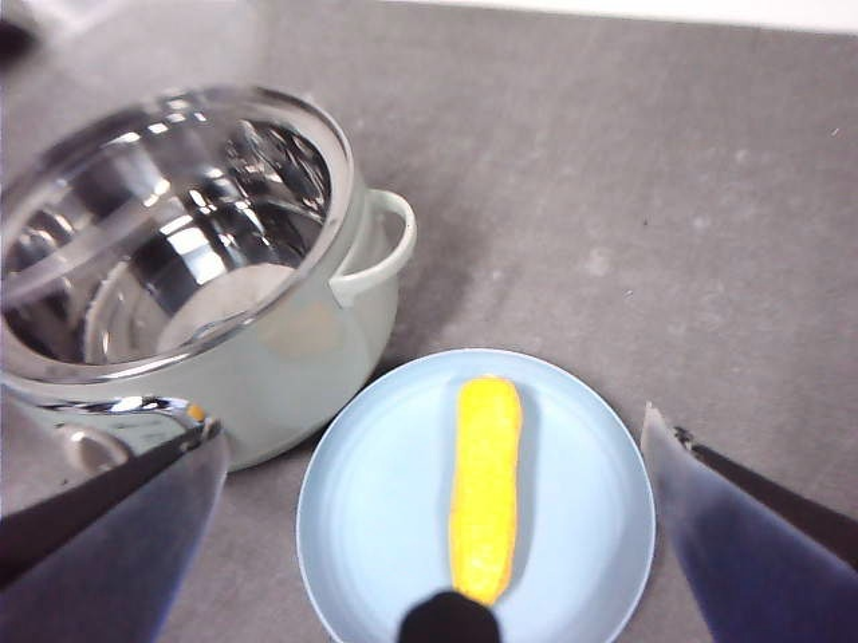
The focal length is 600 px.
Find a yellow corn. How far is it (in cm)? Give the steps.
Pixel: (489, 409)
Endpoints: (479, 600), (489, 376)
Apparent span = √((489 - 479)² + (600 - 376)²) = 224 px
Physical span ≈ 12.3 cm
Depth = focal length · physical span / apparent span = 600 · 12.3 / 224 = 32.9 cm
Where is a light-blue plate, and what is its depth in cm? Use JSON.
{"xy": [373, 505], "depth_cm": 36.5}
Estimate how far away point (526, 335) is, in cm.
42.8
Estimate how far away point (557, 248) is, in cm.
47.1
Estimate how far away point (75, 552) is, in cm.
7.5
